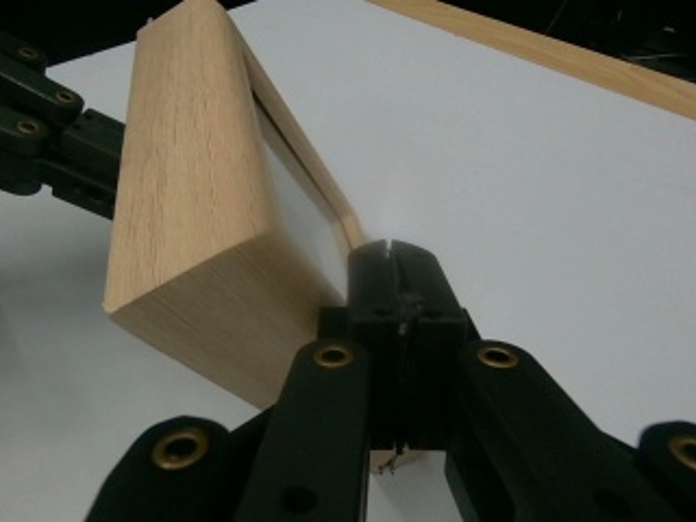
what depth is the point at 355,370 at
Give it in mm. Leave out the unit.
66
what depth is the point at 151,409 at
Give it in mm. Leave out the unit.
182
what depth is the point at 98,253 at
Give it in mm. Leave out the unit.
242
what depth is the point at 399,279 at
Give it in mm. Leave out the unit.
88
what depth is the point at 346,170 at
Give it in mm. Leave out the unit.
283
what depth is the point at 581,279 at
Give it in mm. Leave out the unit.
220
